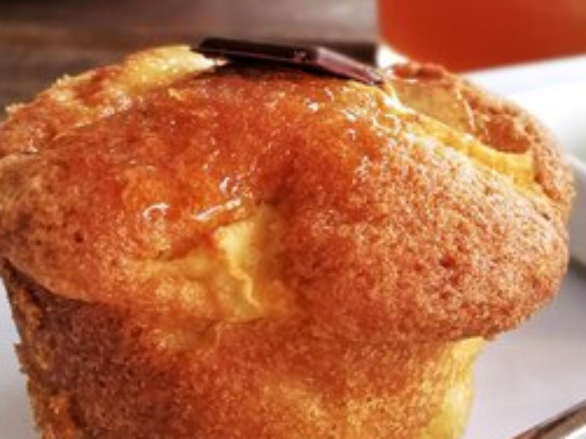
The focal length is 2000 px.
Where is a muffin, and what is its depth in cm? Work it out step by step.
Position in the image: (262, 281)
Edge pixels: (19, 328), (566, 225)
Size in pixels = sqrt((566 - 19)^2 + (328 - 225)^2) = 557 px
Real size: about 8.0 cm
Depth = focal length * real size / size in pixels = 2000 * 8.0 / 557 = 28.7 cm
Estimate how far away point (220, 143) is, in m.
0.286
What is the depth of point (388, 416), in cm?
29.4
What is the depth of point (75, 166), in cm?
28.4
